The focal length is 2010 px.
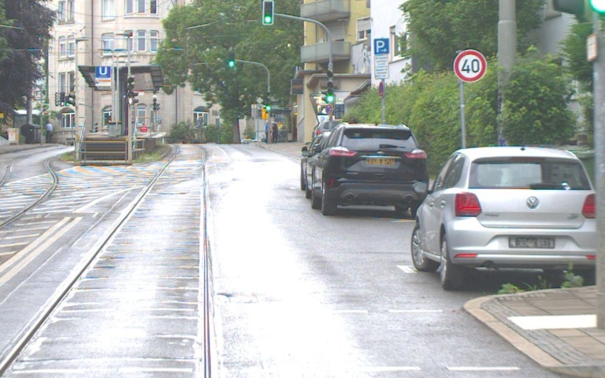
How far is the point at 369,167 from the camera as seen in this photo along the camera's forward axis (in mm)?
36144

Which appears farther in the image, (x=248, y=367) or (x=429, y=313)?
(x=429, y=313)

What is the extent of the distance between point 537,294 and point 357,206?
15.1 meters

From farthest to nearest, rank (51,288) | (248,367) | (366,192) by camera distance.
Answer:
1. (366,192)
2. (51,288)
3. (248,367)

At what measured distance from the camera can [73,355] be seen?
50.7ft

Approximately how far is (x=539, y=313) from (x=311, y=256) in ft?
30.2

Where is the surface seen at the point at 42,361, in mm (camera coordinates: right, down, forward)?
(-1955, 1287, 15065)

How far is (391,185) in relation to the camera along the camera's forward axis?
119ft

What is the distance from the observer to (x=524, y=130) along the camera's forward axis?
44.5 m

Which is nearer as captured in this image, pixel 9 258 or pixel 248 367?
pixel 248 367

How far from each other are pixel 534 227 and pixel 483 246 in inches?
21.3

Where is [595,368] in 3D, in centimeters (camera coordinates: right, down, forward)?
(207, 126, 1434)

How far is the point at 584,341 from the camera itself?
16066mm

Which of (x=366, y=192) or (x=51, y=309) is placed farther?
(x=366, y=192)

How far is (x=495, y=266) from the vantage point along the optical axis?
19.8 metres

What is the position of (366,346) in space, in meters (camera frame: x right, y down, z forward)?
(0.51, 1.25, 16.03)

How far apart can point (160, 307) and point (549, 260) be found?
3.89m

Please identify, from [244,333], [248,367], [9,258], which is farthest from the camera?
[9,258]

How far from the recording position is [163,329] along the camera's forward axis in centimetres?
1754

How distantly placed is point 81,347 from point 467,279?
569cm

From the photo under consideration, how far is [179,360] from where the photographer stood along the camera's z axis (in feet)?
49.4

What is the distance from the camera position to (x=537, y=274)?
20.0 meters

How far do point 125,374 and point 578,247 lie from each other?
7.23 m
